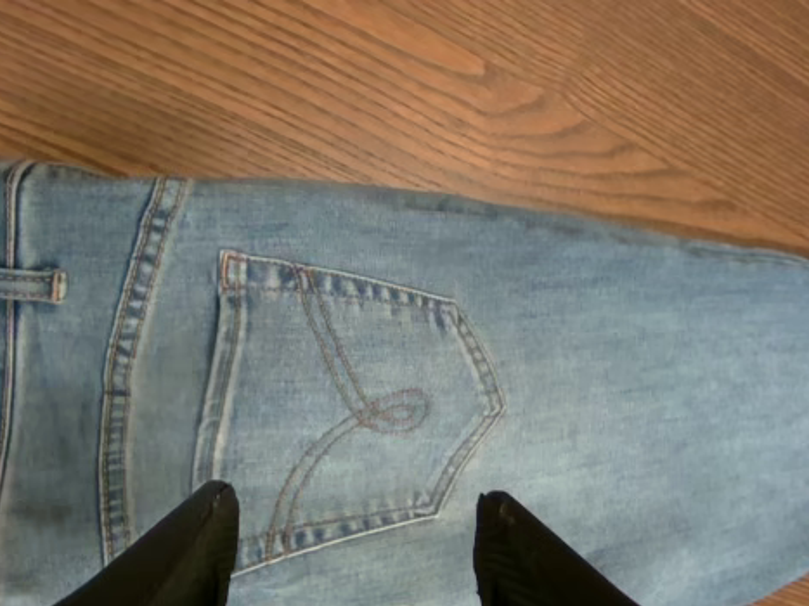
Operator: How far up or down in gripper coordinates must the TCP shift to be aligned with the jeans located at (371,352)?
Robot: 6.3 centimetres down
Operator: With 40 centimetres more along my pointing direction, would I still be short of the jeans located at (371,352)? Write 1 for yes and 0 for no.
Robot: 0
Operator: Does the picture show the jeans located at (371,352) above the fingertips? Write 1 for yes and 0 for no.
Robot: 1
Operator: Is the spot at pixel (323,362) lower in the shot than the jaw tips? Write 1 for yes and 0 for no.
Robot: 0
